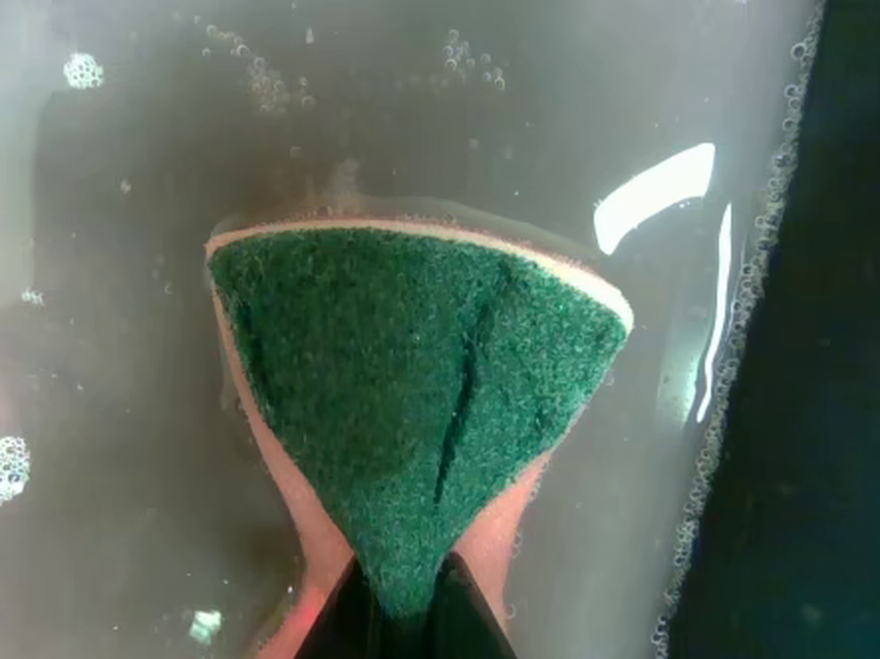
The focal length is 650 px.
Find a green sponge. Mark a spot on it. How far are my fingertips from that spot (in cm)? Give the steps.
Where the fingertips would meet: at (397, 587), depth ≈ 9.5 cm
Green sponge: at (426, 348), depth ≈ 8.0 cm
Ahead = object depth - fingertip depth = 8.0 - 9.5 = -1.5 cm
Right of the fingertips ≈ 0.4 cm
Down from the fingertips ≈ -3.5 cm
Straight-line distance = √(ahead² + right² + down²) = √((-1.5)² + 0.4² + (-3.5)²) = 3.8 cm
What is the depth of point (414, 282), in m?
0.080
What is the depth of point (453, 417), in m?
0.082
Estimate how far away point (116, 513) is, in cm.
10.4
